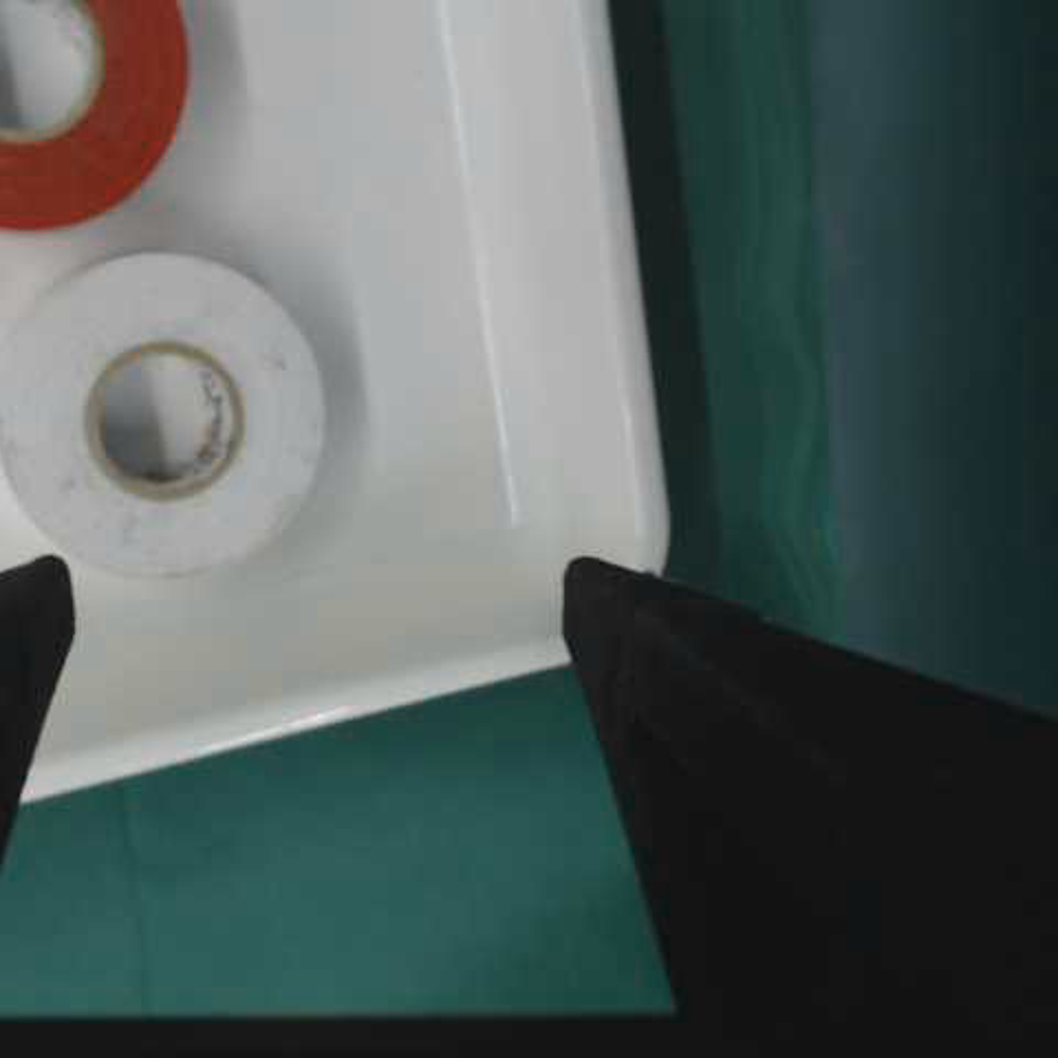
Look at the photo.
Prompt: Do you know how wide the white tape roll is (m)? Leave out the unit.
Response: 0.074

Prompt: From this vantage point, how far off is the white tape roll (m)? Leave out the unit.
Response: 0.332

